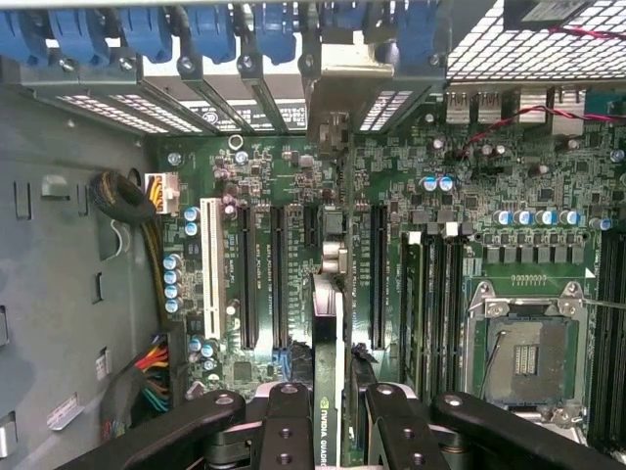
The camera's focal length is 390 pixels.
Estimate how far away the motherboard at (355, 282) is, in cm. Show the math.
Actual size ~ 28.1 cm
Edges: (166, 293), (618, 267)
Size in pixels = sqrt((618 - 166)**2 + (293 - 267)**2) = 453 px
Depth = focal length * actual size / size in pixels = 390 * 28.1 / 453 = 24.2 cm
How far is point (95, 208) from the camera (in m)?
0.19
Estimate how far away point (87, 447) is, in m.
0.18
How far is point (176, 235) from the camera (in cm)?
24.2
